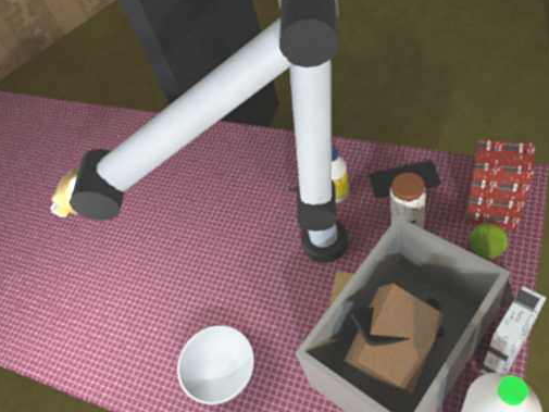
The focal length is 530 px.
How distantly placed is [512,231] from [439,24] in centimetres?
179.5

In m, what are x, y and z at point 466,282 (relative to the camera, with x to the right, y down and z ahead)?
(0.334, 0.132, 0.940)

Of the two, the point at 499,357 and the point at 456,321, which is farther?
the point at 456,321

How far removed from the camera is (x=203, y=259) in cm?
117.9

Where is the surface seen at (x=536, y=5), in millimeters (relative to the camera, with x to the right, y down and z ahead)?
(1221, -934, 2523)

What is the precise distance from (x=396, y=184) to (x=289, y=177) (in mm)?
316

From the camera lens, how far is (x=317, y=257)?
1.095 metres

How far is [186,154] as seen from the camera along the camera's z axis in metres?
1.375

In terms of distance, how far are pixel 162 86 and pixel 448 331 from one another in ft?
3.796

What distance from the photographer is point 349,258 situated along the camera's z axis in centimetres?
111.1

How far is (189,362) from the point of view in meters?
1.022

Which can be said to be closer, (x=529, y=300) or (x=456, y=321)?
(x=529, y=300)

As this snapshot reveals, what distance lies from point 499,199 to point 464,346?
0.332 meters

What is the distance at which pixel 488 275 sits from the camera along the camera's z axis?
87.9 cm

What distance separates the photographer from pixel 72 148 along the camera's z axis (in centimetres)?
147.8

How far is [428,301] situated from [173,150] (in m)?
0.521

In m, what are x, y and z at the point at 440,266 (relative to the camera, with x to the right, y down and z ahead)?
(0.295, 0.108, 0.959)

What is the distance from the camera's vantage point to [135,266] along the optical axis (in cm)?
120.3

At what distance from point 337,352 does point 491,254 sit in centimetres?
34.5

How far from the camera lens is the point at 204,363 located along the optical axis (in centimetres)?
103.3
